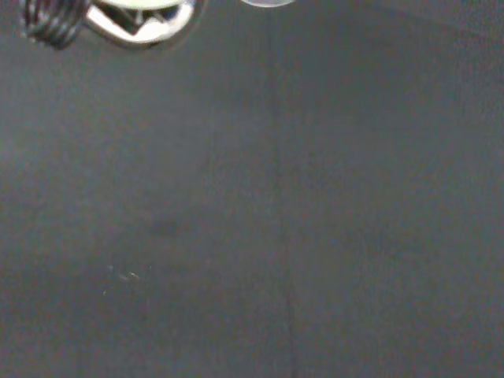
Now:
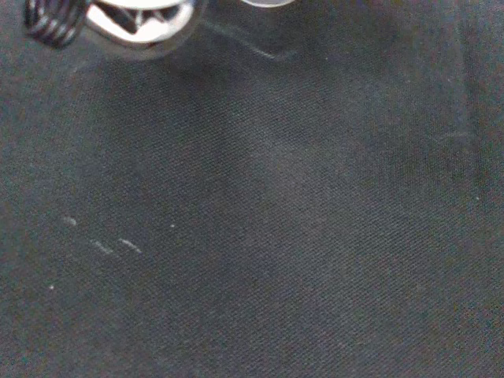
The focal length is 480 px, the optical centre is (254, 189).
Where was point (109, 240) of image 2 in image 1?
[126, 272]
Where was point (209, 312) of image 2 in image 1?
[170, 298]
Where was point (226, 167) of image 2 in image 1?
[174, 240]
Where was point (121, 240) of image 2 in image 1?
[131, 272]
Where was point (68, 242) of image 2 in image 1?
[110, 274]
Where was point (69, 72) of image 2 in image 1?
[104, 205]
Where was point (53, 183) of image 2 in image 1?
[101, 251]
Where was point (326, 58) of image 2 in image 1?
[216, 189]
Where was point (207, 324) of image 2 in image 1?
[169, 303]
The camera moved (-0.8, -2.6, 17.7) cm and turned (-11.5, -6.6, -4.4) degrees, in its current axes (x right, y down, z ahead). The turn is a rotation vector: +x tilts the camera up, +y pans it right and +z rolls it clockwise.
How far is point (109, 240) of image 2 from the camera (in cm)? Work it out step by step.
Same point in image 1: (126, 272)
Lens distortion: small
With the camera's turn undone = (126, 272) rotated by (11.5, 6.6, 4.4) degrees = (183, 166)
Parallax in x = 183 - 109 = 74 px
Pixels from centre = 183 - 254 = -71 px
Depth = (focal length · move right - pixels from centre · move ahead) / parallax = (480 · (-0.8) - (-71) · 17.7) / 74 = (-384 - (-1256.7)) / 74 = 872.7 / 74 = 11.8 cm
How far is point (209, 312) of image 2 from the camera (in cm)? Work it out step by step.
Same point in image 1: (170, 298)
Lens distortion: small
With the camera's turn undone = (170, 298) rotated by (11.5, 6.6, 4.4) degrees = (223, 195)
Parallax in y = 195 - 312 = -117 px
Pixels from centre = 195 - 189 = 6 px
Depth = (focal length · move down - pixels from centre · move ahead) / parallax = (480 · (-2.6) - 6 · 17.7) / (-117) = (-1248 - 106.2) / (-117) = -1354.2 / (-117) = 11.6 cm
